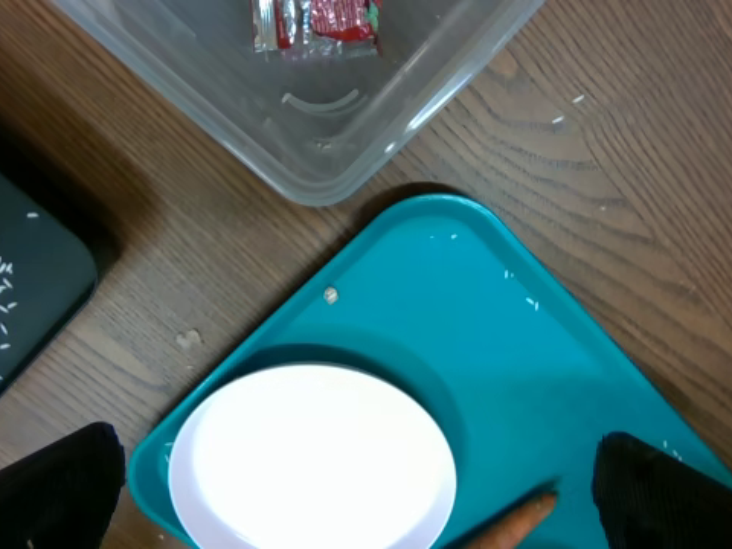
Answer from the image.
### Determine whether the spot at pixel (x=731, y=104) is positioned at a distance of less than 40 centimeters from the camera.
Yes.

### If I'm looking through this camera, how far away is the spot at pixel (x=565, y=179)? Tell me briefly.
28.4 centimeters.

### Answer this for the image: the spot at pixel (x=89, y=484) closer to the camera than the spot at pixel (x=435, y=102)?
Yes.

